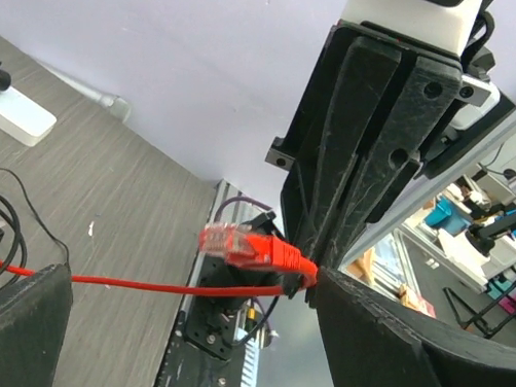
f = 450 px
If the gripper were to line up with the plug at (231,242), would it shift left or right? Answer in JSON. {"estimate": "right"}
